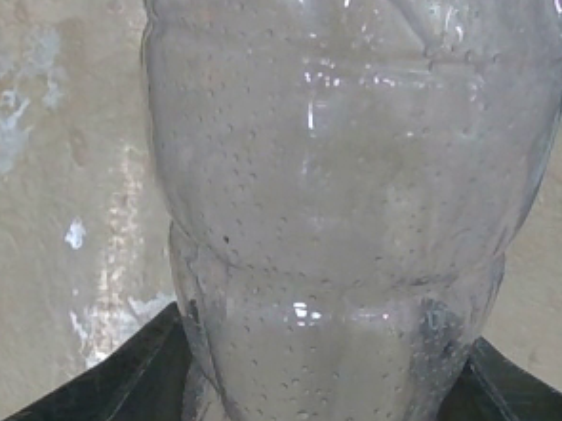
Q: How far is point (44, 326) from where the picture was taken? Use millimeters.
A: 263 mm
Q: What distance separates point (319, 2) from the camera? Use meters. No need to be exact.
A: 0.08 m
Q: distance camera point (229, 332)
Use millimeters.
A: 90 mm
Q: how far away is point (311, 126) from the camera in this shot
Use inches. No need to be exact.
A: 3 in
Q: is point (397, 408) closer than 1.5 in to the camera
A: nope
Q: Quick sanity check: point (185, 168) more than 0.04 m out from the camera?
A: yep
